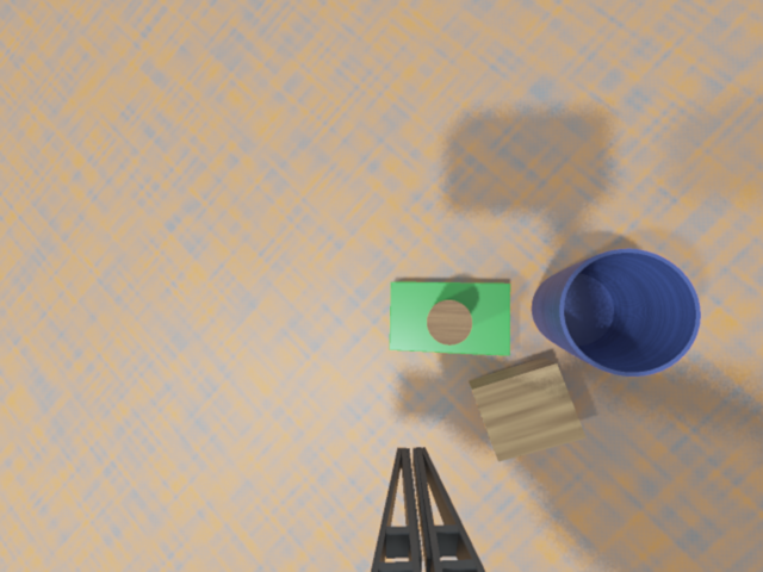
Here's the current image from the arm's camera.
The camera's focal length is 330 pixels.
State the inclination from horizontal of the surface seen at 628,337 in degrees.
About 86 degrees.
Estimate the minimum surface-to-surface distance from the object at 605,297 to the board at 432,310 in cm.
About 1.2 cm.
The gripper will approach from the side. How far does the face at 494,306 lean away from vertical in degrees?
About 90 degrees.
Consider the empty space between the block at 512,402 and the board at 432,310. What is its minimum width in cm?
About 0.8 cm.
